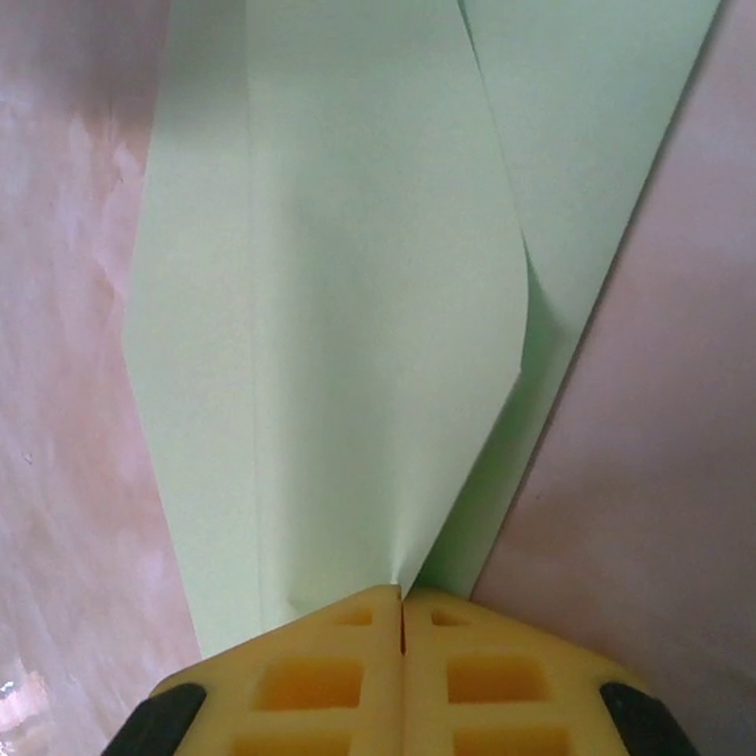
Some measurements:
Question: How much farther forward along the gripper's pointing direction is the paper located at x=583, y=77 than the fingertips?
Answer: roughly 0.8 cm

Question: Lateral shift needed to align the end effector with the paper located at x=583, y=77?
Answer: right by 2.0 cm

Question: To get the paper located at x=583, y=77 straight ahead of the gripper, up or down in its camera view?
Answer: up

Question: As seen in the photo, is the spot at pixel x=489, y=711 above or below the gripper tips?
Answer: below

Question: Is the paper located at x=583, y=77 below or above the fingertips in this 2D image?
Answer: above

